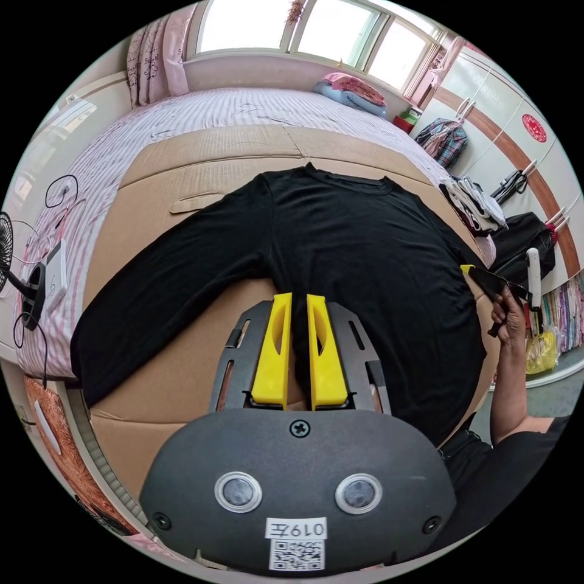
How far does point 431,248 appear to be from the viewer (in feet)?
1.239

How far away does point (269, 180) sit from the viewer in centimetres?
33.1

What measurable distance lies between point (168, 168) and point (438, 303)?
77.9 centimetres

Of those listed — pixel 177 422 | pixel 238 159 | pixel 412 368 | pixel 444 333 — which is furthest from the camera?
pixel 238 159

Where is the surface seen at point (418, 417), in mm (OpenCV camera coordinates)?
(237, 232, 227)

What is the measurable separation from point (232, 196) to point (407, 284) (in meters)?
0.403

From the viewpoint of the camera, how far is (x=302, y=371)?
0.215 metres

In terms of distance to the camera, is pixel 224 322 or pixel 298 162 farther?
pixel 298 162

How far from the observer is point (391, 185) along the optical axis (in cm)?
44.5

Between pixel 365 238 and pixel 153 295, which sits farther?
pixel 365 238

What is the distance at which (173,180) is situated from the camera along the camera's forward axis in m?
0.307

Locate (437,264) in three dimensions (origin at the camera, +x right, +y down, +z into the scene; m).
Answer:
(0.382, -0.083, 0.359)

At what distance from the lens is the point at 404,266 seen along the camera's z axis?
0.324 metres

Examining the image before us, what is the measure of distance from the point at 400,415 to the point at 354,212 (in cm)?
42.2

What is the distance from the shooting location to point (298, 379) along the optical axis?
8.49 inches

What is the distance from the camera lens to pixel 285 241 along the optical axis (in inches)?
11.25

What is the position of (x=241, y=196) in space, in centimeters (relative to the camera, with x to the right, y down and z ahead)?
(-10.9, -20.4, 31.0)

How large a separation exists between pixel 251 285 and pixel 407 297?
0.292m

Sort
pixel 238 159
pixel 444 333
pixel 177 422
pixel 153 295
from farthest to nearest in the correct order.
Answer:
pixel 238 159, pixel 444 333, pixel 153 295, pixel 177 422

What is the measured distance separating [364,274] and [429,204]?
0.573 meters

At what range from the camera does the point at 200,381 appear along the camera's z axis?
0.643 ft

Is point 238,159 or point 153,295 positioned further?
point 238,159

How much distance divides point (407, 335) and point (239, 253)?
326mm
